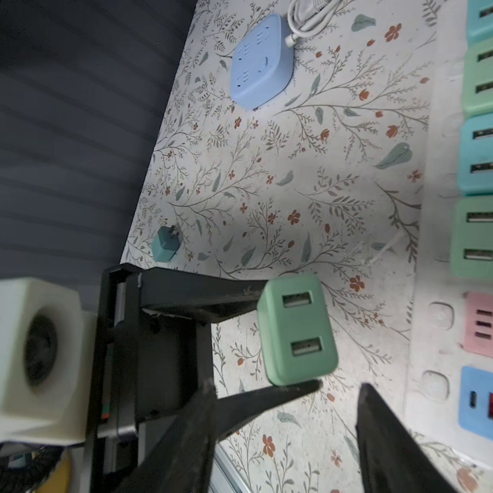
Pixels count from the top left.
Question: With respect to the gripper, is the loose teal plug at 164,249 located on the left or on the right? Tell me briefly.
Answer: I'm going with left.

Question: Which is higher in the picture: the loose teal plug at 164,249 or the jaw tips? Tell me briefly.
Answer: The loose teal plug at 164,249 is higher in the picture.

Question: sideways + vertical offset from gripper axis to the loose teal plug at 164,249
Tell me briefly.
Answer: Move the gripper 19.8 centimeters left and 13.5 centimeters down.

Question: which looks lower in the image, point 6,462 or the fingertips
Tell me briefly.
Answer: In the image, point 6,462 appears lower than the fingertips.

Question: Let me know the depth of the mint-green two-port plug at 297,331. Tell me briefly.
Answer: 11.1 centimeters from the camera.

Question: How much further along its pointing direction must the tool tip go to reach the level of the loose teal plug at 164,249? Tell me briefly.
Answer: About 34.7 centimeters, forward only.

